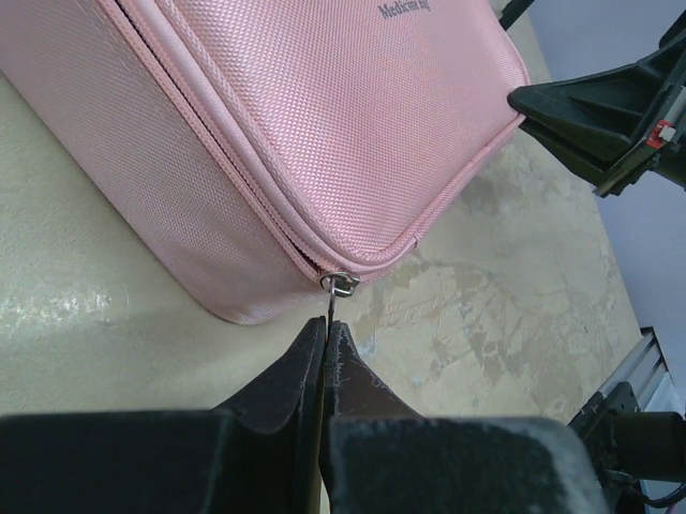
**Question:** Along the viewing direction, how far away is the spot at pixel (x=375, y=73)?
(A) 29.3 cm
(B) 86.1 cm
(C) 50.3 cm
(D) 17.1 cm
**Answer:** D

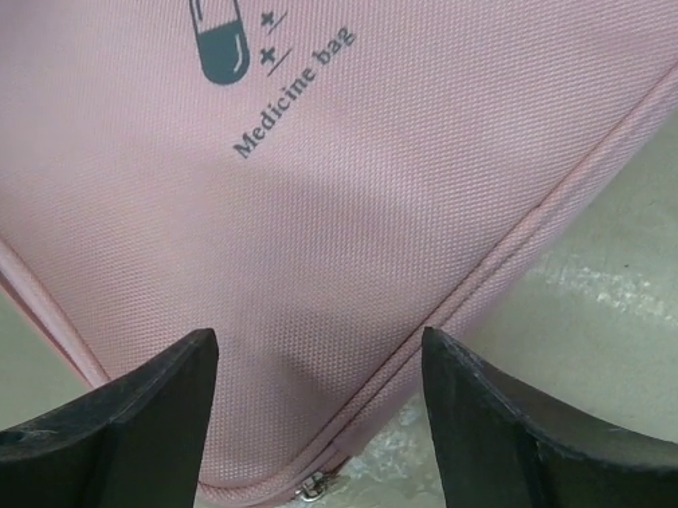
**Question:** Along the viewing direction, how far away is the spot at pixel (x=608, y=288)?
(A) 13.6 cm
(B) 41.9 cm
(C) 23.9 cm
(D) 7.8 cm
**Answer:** C

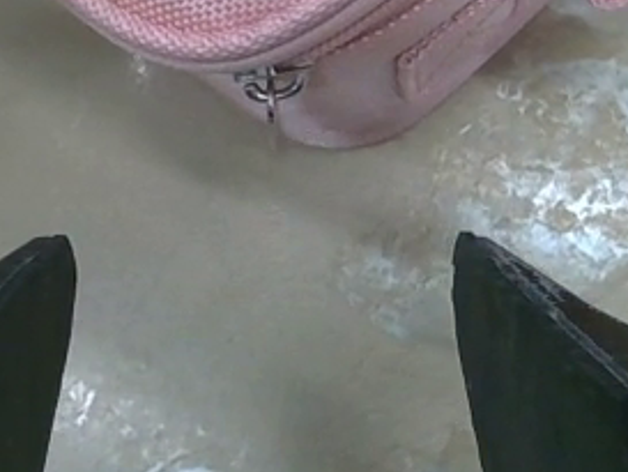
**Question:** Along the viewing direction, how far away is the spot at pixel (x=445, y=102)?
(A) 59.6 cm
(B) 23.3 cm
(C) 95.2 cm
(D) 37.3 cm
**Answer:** B

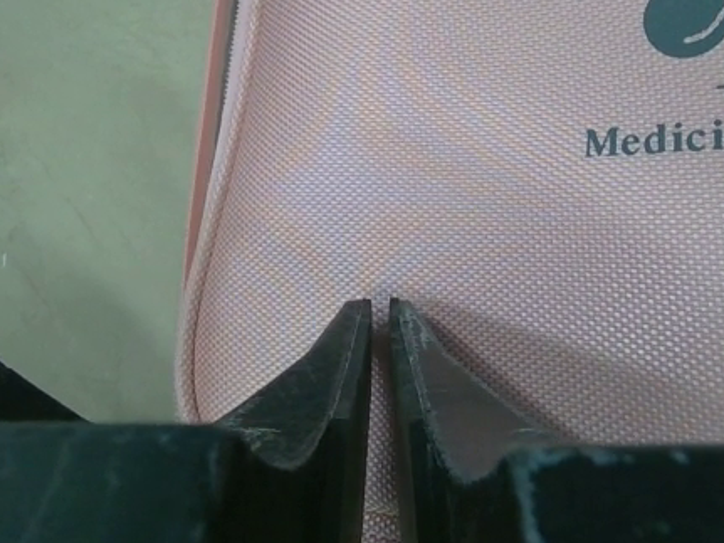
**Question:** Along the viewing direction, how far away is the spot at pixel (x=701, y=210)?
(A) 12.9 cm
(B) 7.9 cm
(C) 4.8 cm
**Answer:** A

